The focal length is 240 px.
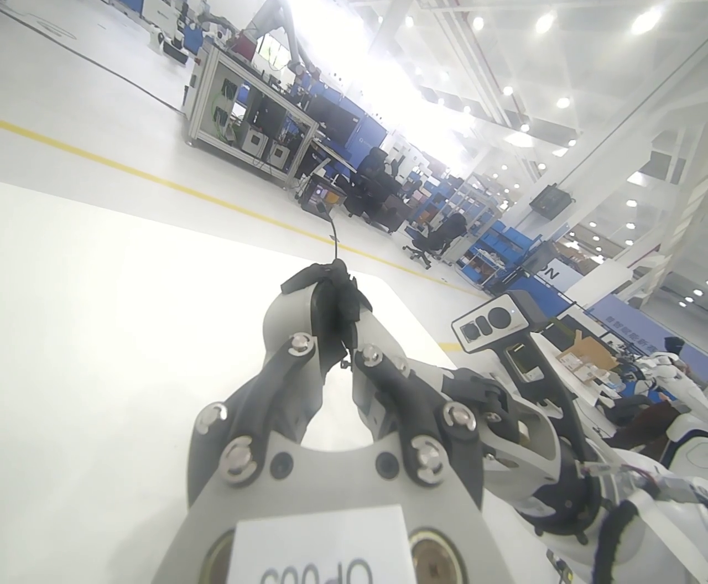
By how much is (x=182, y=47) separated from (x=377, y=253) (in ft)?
19.615

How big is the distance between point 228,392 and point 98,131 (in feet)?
9.026

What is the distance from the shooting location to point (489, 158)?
22.135 ft

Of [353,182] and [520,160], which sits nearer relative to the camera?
[353,182]

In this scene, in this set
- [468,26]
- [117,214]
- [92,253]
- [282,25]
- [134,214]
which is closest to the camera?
[92,253]

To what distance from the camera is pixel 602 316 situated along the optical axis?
18.694ft

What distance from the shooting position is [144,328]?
0.299m

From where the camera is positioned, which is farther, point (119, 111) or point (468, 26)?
point (468, 26)

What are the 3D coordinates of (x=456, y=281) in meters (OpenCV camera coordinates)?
(2.495, -0.191, 5.291)

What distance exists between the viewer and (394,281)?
3.147 metres

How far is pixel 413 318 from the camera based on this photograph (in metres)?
0.798

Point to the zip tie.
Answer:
(333,237)

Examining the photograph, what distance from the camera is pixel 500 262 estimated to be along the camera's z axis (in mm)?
6151

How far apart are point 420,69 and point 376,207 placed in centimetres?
485.7

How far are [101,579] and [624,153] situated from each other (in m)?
8.413

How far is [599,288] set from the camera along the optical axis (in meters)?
5.999

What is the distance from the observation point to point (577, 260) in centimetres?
628.4

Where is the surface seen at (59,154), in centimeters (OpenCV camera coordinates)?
(-170.5, -82.6, 149.6)
